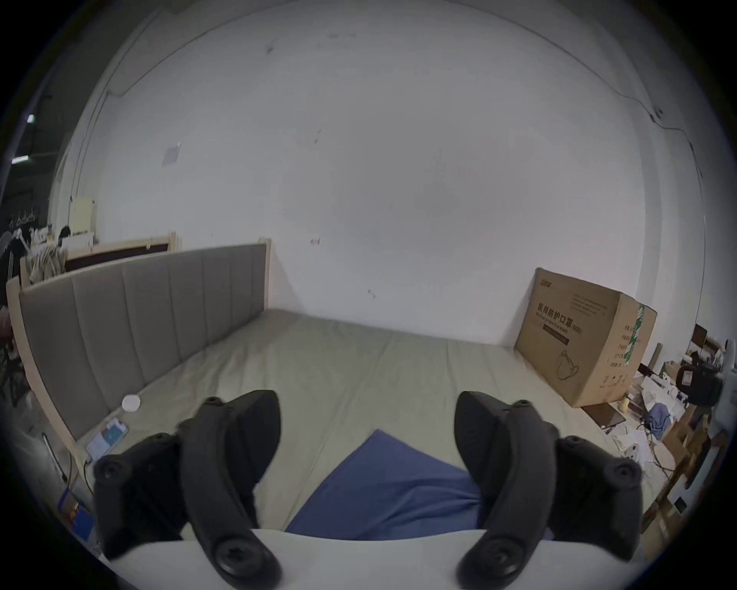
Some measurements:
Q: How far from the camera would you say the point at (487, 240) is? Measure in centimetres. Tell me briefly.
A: The depth of the point at (487, 240) is 101.4 centimetres.
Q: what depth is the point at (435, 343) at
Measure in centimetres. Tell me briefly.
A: The point at (435, 343) is at a depth of 105.3 centimetres.
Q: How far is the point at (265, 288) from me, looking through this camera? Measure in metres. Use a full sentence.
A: The camera is separated from the point at (265, 288) by 1.137 metres.
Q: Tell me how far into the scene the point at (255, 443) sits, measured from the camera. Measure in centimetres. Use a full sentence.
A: Measured from the camera, the point at (255, 443) is 6.7 centimetres away.
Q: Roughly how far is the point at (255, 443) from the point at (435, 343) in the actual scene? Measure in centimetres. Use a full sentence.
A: The segment joining the point at (255, 443) and the point at (435, 343) has a length of 107.2 centimetres.
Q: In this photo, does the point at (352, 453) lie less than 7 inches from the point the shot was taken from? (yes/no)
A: No
